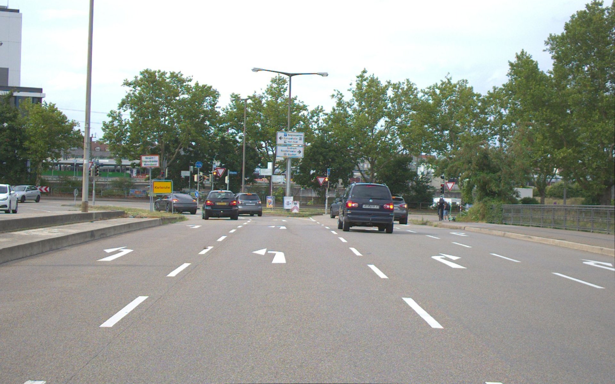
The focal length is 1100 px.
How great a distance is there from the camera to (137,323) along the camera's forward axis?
37.0 ft

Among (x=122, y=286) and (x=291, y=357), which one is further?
(x=122, y=286)

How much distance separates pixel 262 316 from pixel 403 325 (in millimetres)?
1555

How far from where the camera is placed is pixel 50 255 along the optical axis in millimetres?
20866

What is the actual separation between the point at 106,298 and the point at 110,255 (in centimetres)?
769

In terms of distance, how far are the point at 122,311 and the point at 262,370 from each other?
395cm

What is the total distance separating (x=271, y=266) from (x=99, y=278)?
12.4 feet

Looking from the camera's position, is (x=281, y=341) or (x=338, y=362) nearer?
(x=338, y=362)

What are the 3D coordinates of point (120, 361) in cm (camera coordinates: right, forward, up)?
(-151, 897, -141)

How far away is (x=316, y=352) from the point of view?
31.1 feet

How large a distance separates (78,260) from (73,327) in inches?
361

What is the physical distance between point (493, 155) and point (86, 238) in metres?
44.6

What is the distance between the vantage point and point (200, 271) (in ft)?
58.2

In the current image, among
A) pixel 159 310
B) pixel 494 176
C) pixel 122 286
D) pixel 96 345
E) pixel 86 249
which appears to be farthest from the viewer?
pixel 494 176

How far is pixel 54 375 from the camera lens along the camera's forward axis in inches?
327

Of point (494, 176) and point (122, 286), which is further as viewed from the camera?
point (494, 176)

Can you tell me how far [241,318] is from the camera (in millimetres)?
11853

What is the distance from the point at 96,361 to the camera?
29.6 feet

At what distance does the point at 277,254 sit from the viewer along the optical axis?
22062 mm

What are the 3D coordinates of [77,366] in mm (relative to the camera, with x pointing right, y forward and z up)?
(-1803, 8682, -1401)

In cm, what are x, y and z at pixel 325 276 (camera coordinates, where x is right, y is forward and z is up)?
(32, 1728, -137)

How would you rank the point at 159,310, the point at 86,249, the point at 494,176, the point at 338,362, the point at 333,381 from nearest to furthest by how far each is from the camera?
1. the point at 333,381
2. the point at 338,362
3. the point at 159,310
4. the point at 86,249
5. the point at 494,176

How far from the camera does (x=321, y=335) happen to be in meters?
10.6
